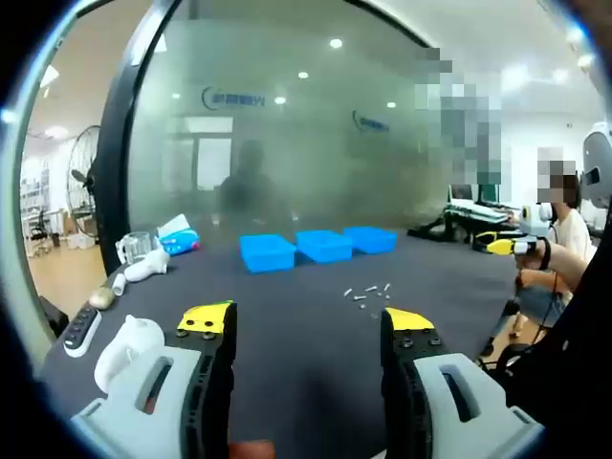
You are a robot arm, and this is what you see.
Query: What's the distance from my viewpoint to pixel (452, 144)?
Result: The depth is 1.031m.
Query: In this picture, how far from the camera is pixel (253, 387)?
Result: It's about 0.153m away.
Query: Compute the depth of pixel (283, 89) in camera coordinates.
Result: Roughly 0.666m.
